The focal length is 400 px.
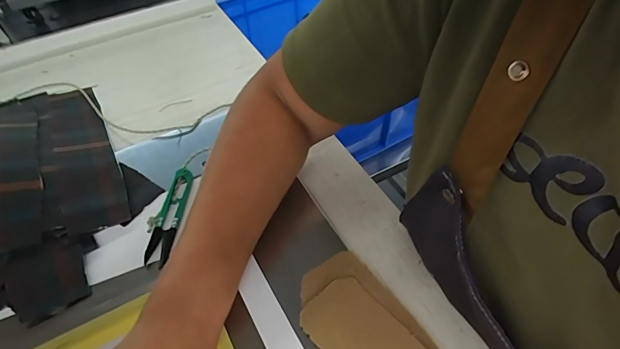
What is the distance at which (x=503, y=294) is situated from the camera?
23.9 centimetres

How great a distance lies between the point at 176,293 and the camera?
0.278 metres

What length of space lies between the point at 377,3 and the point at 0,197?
0.371 metres

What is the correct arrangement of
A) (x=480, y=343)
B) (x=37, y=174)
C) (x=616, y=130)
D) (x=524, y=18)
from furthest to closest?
(x=37, y=174)
(x=480, y=343)
(x=524, y=18)
(x=616, y=130)

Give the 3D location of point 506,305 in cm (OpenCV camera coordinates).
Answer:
(11.7, 7.8, 23.8)

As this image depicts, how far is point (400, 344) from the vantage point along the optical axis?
0.292 metres

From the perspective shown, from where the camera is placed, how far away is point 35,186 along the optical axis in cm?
38.6

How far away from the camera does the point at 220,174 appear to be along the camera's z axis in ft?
1.076

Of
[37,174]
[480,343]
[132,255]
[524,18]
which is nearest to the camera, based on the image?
[524,18]

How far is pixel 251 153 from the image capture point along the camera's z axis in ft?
1.095

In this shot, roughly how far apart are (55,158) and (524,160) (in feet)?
1.453

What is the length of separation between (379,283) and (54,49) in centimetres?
63.6

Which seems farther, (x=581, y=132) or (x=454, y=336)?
(x=454, y=336)

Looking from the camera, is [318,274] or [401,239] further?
[401,239]

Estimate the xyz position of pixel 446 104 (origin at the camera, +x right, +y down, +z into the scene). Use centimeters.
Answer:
(8.7, -4.5, 25.3)

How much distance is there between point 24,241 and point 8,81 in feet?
1.258

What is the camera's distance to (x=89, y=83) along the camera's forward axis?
568 millimetres

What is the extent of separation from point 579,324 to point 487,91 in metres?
0.132

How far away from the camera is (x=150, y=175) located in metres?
0.427

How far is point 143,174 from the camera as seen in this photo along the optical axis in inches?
16.91

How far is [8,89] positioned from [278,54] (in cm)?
48.6

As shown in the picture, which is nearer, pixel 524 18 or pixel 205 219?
pixel 524 18

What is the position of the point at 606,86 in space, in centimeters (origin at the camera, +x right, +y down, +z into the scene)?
(13.5, -4.0, 18.1)
